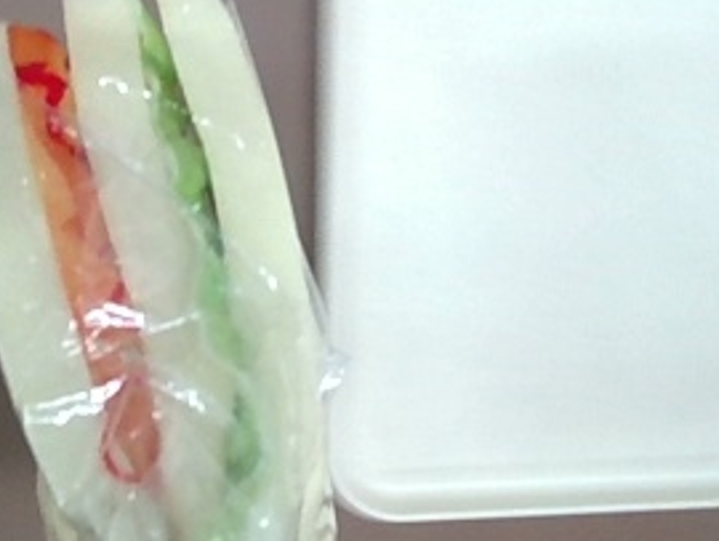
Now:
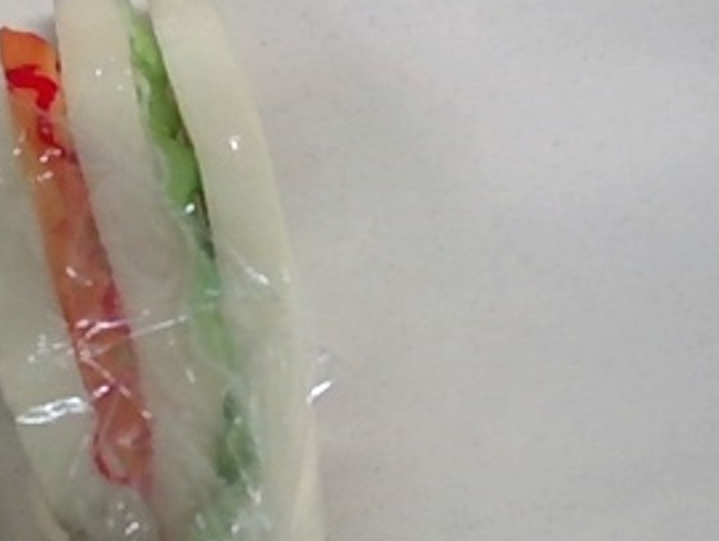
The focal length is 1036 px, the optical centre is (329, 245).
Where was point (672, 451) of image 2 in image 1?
out of view
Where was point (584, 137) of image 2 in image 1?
out of view
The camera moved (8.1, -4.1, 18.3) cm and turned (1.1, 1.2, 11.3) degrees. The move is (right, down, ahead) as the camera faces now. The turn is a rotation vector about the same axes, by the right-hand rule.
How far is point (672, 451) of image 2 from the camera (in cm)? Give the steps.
Match in image 1: out of view, so can't triangulate
Depth ≈ 24.5 cm
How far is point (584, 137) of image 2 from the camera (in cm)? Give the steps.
Match in image 1: out of view, so can't triangulate
Depth ≈ 22.2 cm
